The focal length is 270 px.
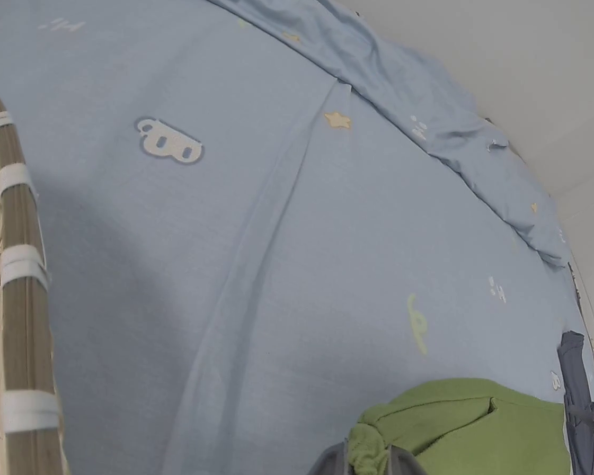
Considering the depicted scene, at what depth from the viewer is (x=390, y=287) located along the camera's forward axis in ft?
0.691

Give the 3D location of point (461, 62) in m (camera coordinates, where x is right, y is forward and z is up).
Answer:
(0.712, 1.096, 0.891)

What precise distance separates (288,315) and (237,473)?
0.089 metres

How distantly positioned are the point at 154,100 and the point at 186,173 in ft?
0.265

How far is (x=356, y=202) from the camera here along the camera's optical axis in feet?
0.816

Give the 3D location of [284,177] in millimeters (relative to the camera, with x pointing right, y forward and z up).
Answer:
(-10, 221, 46)

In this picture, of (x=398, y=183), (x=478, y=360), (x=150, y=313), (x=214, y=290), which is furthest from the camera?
(x=398, y=183)

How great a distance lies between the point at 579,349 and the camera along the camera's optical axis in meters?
0.394

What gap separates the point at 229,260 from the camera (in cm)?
16.2

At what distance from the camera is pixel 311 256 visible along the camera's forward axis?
7.53 inches

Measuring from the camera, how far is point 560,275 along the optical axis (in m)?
0.602

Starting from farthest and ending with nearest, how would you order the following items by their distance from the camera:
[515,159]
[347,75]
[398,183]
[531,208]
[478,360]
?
1. [515,159]
2. [531,208]
3. [347,75]
4. [398,183]
5. [478,360]

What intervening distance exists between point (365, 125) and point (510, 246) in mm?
363

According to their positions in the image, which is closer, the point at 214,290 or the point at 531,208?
the point at 214,290

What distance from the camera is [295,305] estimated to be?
165 mm

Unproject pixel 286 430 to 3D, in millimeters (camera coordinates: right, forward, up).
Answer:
(-10, 120, -96)

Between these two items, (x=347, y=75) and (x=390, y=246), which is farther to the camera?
(x=347, y=75)

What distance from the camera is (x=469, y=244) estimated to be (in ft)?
1.082

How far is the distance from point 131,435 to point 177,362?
3.9cm

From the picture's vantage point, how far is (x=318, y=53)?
0.380m

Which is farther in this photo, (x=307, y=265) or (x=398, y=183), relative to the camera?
(x=398, y=183)

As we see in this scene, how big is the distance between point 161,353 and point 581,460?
0.644 m

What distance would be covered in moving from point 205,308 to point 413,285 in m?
0.172
